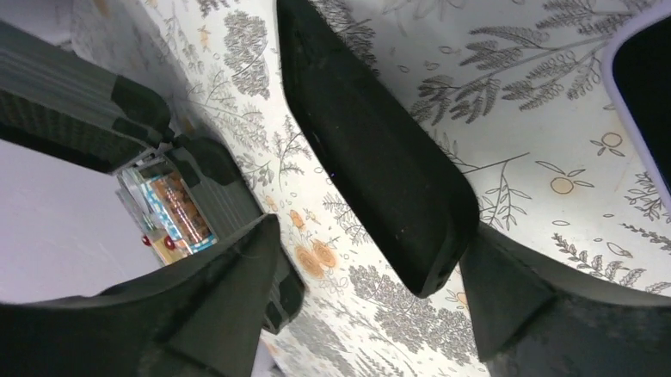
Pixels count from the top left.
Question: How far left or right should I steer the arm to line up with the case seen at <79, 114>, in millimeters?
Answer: Estimate: 219 millimeters to the left.

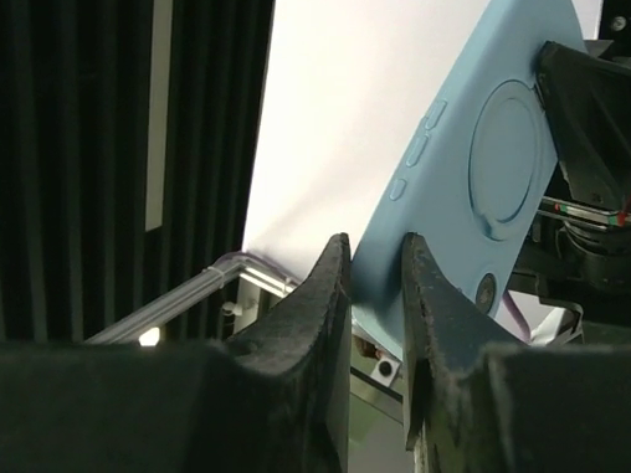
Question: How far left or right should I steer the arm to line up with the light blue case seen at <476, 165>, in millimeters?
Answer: Estimate: 32 millimeters to the right.

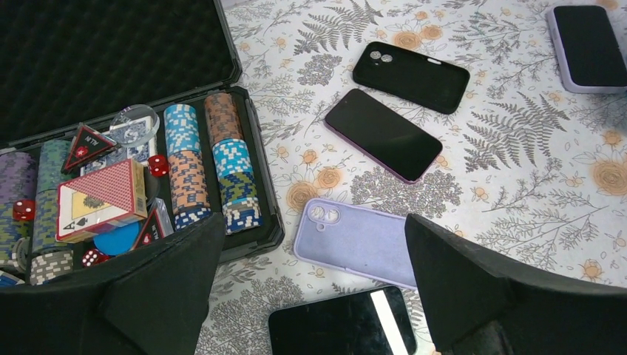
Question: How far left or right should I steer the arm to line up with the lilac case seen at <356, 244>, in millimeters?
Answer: Estimate: 49 millimeters to the right.

